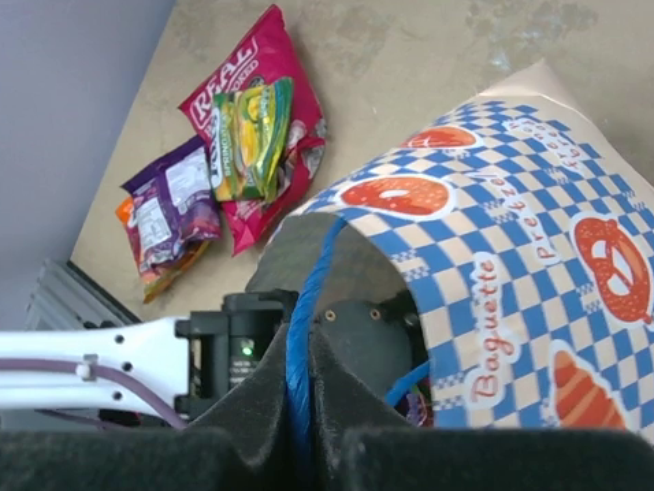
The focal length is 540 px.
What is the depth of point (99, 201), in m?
0.858
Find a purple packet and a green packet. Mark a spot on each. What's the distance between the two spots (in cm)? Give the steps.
Purple packet: pixel (174, 200), depth ≈ 69.0 cm
Green packet: pixel (252, 118), depth ≈ 59.3 cm
Difference in the image plane ≈ 13.4 cm
Depth difference = 69.0 - 59.3 = 9.7 cm
Total distance = sqrt(difference in the image plane^2 + depth difference^2) = sqrt(13.4^2 + 9.7^2) = 16.5 cm
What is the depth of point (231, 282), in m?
0.682
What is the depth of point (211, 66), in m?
0.758
